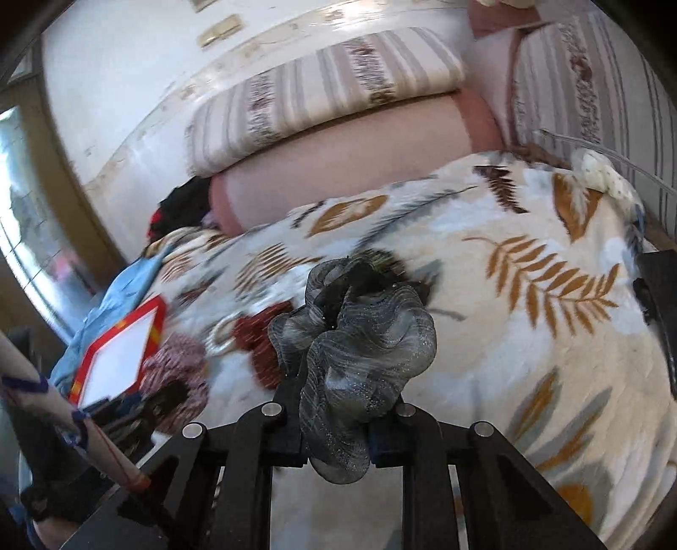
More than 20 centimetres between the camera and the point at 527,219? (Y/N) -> Y
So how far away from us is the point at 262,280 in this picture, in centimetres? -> roughly 38 centimetres
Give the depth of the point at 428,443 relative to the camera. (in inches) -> roughly 2 inches
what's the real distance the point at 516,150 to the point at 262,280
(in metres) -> roughly 0.60 metres
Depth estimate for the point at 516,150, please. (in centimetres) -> roughly 41 centimetres
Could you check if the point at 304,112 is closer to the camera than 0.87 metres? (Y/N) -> Y
